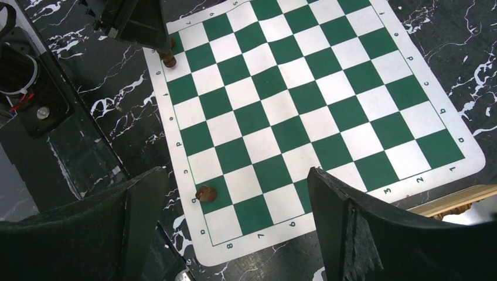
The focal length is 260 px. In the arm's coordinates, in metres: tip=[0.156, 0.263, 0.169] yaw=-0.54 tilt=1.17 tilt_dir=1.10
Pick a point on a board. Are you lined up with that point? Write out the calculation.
Board: at (300, 89)
Spot straight below the gripper: (261, 195)
Offset right in the picture ≈ 0.052 m
Offset up in the picture ≈ 0.130 m
Picture right, in the arm's axes = (cos(yaw), sin(yaw)) = (cos(-0.54), sin(-0.54)) = (0.858, -0.514)
Picture up, in the arm's axes = (-sin(yaw), cos(yaw)) = (0.514, 0.858)
Move = offset right · picture right + offset up · picture up = 0.052 · (0.858, -0.514) + 0.130 · (0.514, 0.858) = (0.111, 0.085) m
Target = tip + move = (0.156, 0.263) + (0.111, 0.085) = (0.267, 0.348) m
Length of the move = √(0.111² + 0.085²) = 0.140 m
Lined up (within 0.02 m)? 0.140 ≥ 0.02, so no
